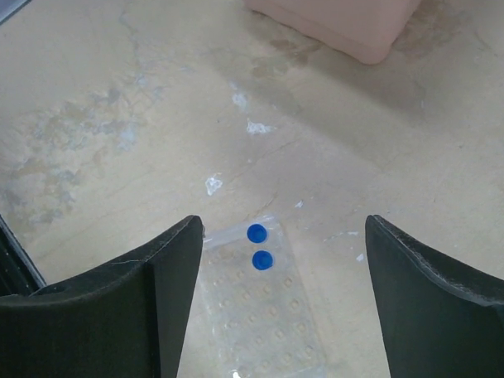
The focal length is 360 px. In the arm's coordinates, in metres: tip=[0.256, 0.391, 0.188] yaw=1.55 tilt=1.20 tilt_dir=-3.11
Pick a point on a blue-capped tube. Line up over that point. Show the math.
Blue-capped tube: at (258, 234)
Going straight down, the gripper lands at: (308, 261)
Offset right in the image ≈ -0.028 m
Offset up in the image ≈ 0.010 m
Image right, in the arm's axes = (cos(yaw), sin(yaw)) = (cos(1.55), sin(1.55)) = (0.021, 1.000)
Image up, in the arm's axes = (-sin(yaw), cos(yaw)) = (-1.000, 0.021)
Move = offset right * image right + offset up * image up = -0.028 * (0.021, 1.000) + 0.010 * (-1.000, 0.021) = (-0.011, -0.028) m
Target = tip + move = (0.256, 0.391) + (-0.011, -0.028) = (0.245, 0.363) m
Length of the move = sqrt((-0.011)^2 + (-0.028)^2) = 0.030 m
Lined up to begin with (within 0.02 m)? 0.030 >= 0.02, so no
